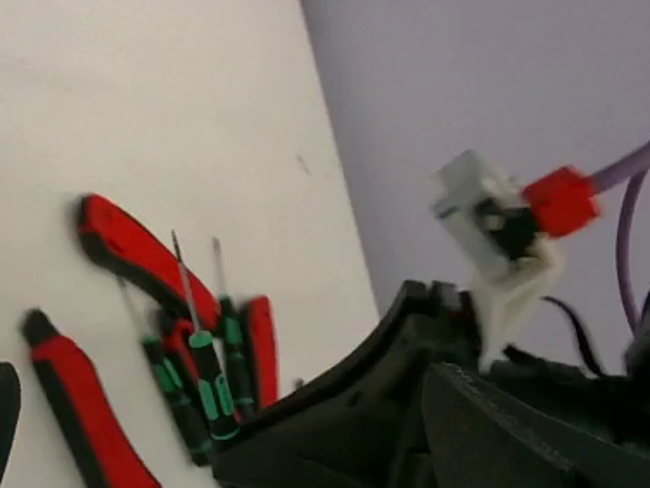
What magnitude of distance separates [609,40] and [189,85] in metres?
0.450

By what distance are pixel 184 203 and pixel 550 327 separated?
0.451 m

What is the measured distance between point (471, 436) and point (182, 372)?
354 mm

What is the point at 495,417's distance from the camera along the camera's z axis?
0.109m

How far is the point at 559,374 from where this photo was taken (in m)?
0.281

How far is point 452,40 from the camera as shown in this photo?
2.690ft

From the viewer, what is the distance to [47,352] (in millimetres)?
355

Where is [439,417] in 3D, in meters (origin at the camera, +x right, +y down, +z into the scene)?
(0.023, 0.036, 0.140)

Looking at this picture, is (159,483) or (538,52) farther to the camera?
(538,52)

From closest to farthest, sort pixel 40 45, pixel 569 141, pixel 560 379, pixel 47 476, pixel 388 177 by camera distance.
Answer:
pixel 560 379
pixel 47 476
pixel 40 45
pixel 569 141
pixel 388 177

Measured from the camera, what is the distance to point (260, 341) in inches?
20.99

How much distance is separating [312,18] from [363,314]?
1.287 feet

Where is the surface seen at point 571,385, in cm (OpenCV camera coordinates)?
(9.7, 5.6, 27.6)

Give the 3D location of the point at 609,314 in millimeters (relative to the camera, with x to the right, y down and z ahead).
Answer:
(299, 76, 747)

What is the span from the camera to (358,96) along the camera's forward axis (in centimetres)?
86.6

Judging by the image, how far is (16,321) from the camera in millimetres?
357

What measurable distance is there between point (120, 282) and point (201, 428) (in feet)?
0.374

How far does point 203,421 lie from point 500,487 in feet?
1.229

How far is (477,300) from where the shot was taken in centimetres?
26.1

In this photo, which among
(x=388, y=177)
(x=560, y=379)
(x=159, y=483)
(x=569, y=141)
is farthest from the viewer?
(x=388, y=177)

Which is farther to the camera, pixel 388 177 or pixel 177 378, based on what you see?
pixel 388 177

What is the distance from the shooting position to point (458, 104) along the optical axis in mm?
816

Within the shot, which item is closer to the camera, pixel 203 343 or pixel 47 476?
pixel 47 476
